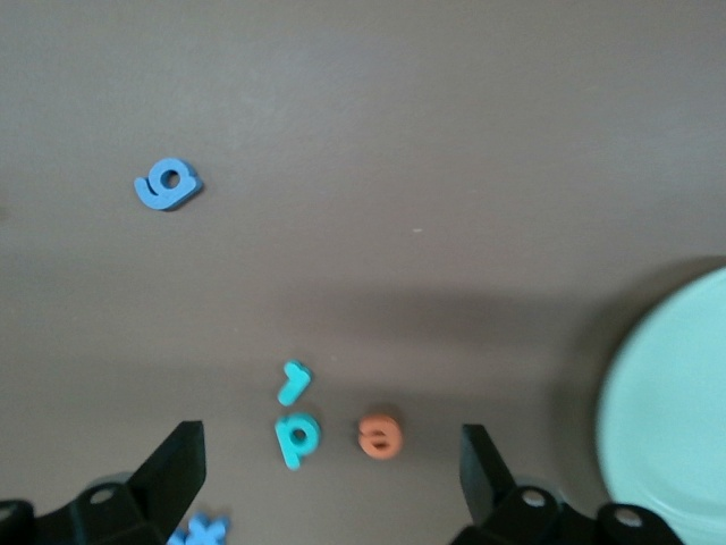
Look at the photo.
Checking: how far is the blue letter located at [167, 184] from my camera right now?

about 25.3 centimeters

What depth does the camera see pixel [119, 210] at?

about 25.8 centimeters

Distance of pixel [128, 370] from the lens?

about 27.3 centimeters

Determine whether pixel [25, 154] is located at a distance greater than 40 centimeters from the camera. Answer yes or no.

no

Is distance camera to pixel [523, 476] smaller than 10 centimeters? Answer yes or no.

no

